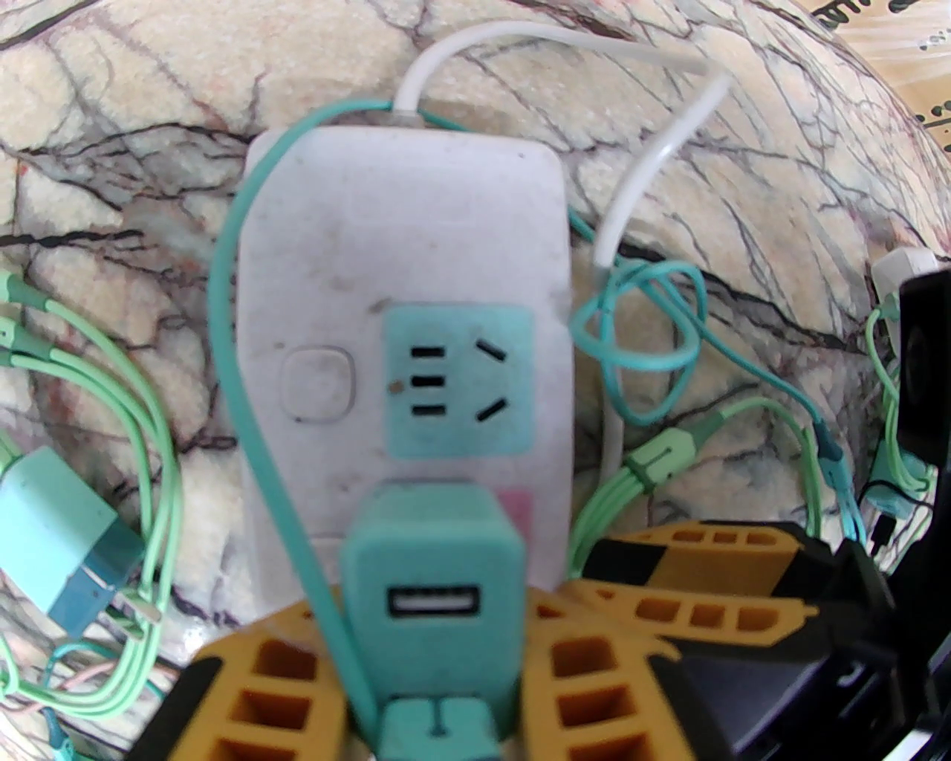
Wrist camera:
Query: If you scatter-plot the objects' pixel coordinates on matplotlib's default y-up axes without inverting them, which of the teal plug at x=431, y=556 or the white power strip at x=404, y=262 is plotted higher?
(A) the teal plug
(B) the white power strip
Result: (A)
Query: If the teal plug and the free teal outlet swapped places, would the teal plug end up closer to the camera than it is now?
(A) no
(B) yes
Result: (A)
